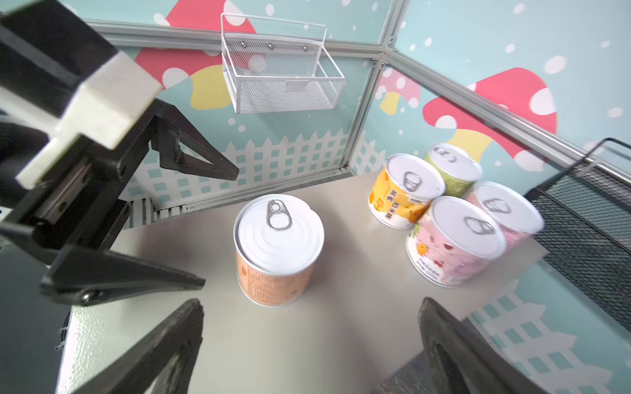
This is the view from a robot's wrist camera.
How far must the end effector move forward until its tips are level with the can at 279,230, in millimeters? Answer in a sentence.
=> Along the tool axis, the can at 279,230 sits beyond the tool tip by 91mm.
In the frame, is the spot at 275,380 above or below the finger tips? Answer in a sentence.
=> In the frame, the spot at 275,380 is below the finger tips.
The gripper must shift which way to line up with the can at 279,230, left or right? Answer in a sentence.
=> The side of the gripper that the can at 279,230 is on is the left.
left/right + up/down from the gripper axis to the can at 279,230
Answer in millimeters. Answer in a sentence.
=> To center the can at 279,230 on the tool axis, the gripper moves 24mm left and 27mm down.
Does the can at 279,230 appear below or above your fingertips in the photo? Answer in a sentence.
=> In the photo, the can at 279,230 is above the fingertips.
